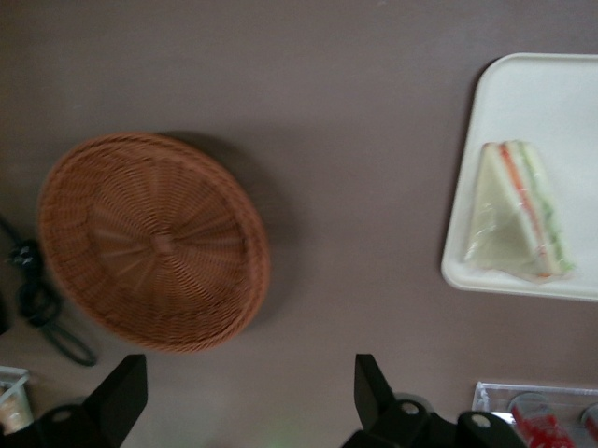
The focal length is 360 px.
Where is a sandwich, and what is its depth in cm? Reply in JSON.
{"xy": [519, 215], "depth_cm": 39.4}
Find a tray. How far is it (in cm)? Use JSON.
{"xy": [551, 104], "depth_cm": 37.0}
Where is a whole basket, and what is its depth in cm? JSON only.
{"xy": [154, 243], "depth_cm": 47.7}
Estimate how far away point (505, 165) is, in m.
0.395
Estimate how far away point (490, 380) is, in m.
0.508
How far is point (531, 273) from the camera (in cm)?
41.8
